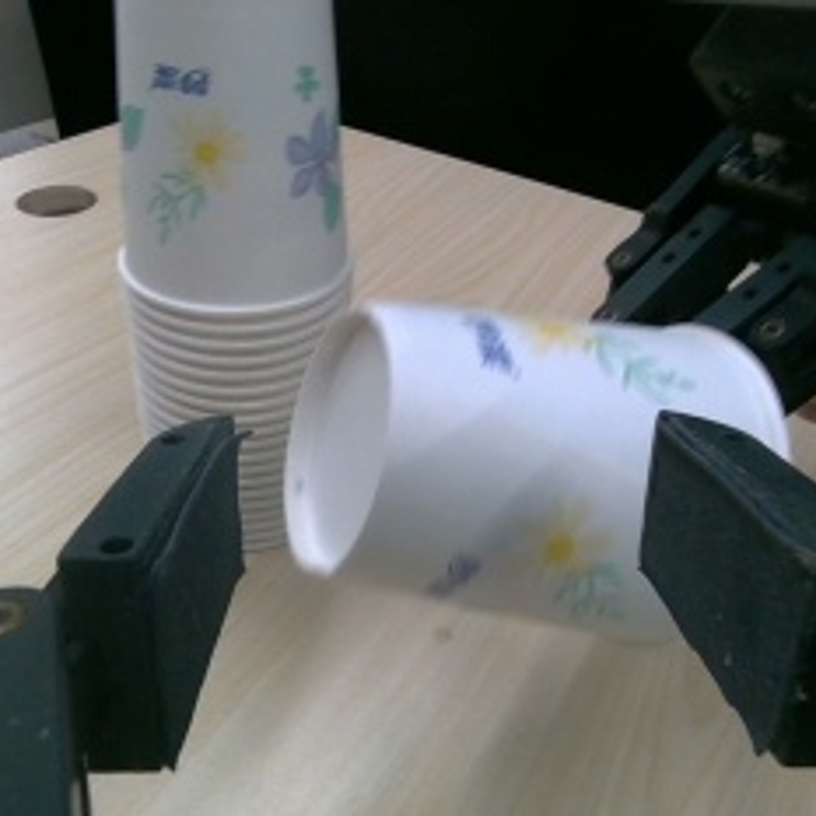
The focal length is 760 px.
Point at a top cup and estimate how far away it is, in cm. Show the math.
Position in the image: (229, 82)
Edges: (125, 155), (338, 146)
Span in pixels = √((338 − 125)² + (155 − 146)²) = 213 px
Physical span ≈ 5.6 cm
Distance from the camera = focal length × physical span / span in pixels = 760 × 5.6 / 213 = 20.0 cm
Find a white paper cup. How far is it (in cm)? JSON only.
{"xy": [471, 432], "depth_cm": 14.5}
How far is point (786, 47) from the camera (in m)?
0.16
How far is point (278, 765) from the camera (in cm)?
21.6
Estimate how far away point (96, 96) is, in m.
1.47
